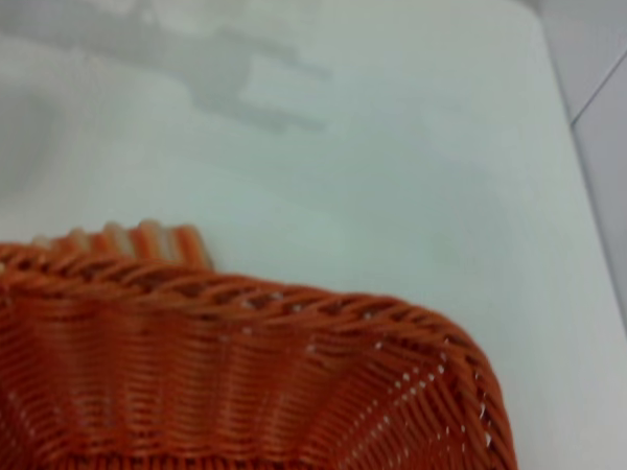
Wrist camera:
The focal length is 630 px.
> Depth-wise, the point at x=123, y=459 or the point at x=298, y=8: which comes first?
the point at x=123, y=459
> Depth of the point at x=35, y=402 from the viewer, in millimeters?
about 236 millimetres
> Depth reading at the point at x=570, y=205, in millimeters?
about 445 millimetres
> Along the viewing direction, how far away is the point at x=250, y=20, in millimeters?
about 472 millimetres
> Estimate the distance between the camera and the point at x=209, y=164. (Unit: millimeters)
about 373 millimetres
